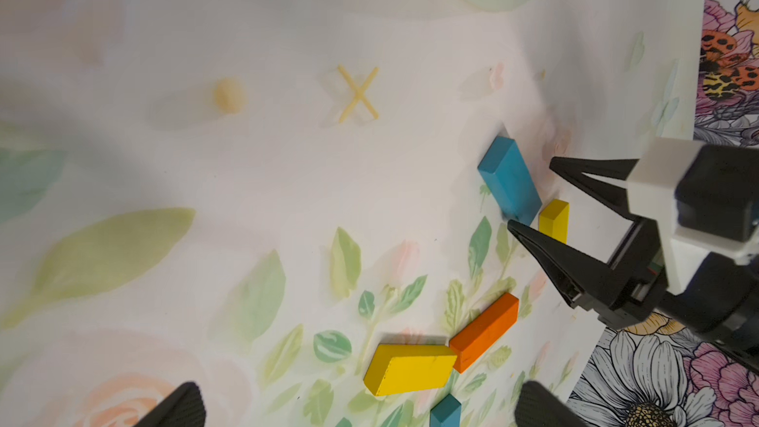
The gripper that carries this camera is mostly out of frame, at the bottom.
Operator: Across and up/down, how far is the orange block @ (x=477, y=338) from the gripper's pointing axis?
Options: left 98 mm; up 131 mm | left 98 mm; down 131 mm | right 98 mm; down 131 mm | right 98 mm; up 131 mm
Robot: right 98 mm; down 131 mm
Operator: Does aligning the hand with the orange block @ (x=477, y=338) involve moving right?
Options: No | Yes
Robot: Yes
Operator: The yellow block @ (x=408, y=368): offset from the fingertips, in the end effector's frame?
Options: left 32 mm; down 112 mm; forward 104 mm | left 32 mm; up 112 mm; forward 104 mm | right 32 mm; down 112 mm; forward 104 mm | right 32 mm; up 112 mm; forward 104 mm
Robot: right 32 mm; down 112 mm; forward 104 mm
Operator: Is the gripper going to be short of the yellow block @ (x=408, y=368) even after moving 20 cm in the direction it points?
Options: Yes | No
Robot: No
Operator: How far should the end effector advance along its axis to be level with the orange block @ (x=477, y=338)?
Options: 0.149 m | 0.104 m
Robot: 0.149 m
